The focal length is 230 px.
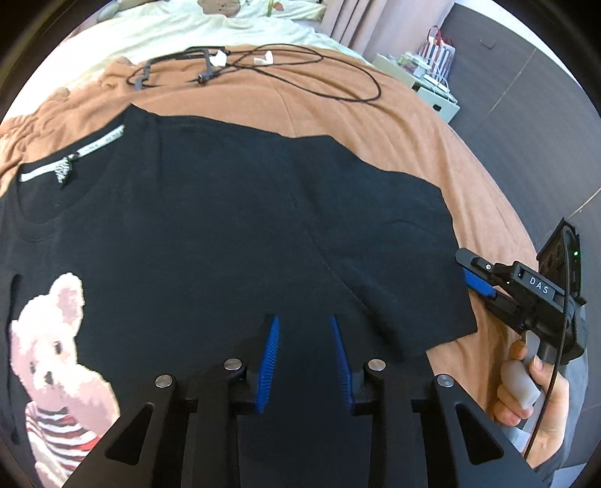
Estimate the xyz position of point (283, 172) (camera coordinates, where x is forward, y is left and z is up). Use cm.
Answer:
(18.4, 1.6, 7.4)

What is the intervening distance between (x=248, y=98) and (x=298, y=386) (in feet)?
0.901

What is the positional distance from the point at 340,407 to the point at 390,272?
0.103 meters

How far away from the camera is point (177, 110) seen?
0.176 metres

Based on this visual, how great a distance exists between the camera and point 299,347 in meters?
0.131

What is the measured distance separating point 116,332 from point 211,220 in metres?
0.102

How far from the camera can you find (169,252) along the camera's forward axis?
13.5 cm

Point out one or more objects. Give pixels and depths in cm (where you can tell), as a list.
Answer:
- black looped cable (285, 71)
- white bedside cabinet (431, 89): 76.3 cm
- tan fleece blanket (375, 124): 24.8 cm

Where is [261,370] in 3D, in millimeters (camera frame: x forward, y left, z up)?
(78, 15, -41)

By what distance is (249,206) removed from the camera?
16.3 centimetres

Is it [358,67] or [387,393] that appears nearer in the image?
[387,393]

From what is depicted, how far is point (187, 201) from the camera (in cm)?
15.2

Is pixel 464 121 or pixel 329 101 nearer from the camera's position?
pixel 329 101

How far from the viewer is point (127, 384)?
95mm

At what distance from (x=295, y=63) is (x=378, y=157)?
0.231 meters

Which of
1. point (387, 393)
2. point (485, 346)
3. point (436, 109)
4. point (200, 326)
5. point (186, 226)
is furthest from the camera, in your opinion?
point (436, 109)

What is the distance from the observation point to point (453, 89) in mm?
851

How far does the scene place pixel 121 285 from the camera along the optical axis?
0.388 ft
